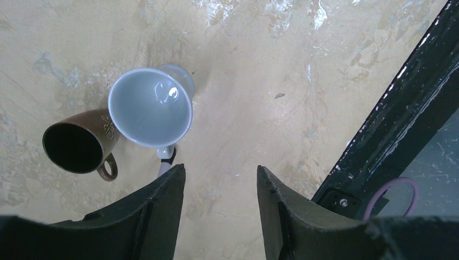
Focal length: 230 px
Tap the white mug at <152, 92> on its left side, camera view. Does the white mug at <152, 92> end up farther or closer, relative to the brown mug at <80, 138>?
farther
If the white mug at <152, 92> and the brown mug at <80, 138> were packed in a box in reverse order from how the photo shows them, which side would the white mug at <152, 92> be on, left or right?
left
